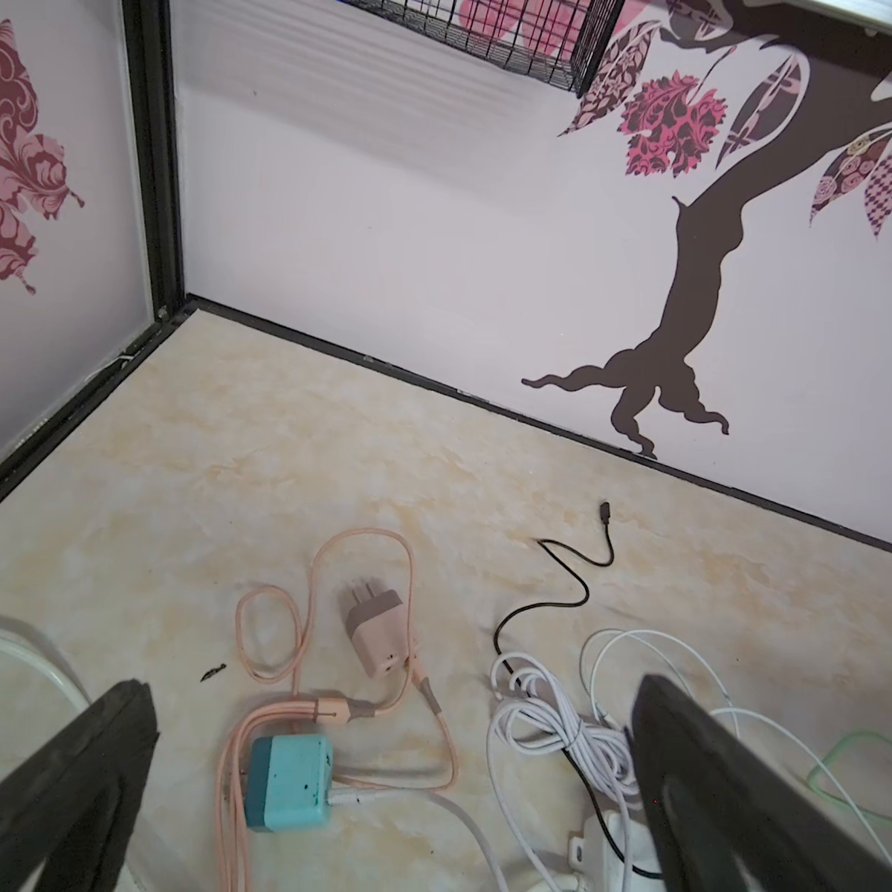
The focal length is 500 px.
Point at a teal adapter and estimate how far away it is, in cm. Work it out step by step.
Location: (292, 760)
Opposite edges: (247, 783), (331, 783)
Apparent span = 331 − 247 = 84 px
Real span ≈ 4.8 cm
Distance = focal length × real span / apparent span = 500 × 4.8 / 84 = 28.6 cm
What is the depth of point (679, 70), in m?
0.422
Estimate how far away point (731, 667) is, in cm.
43.2
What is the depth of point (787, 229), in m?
0.477
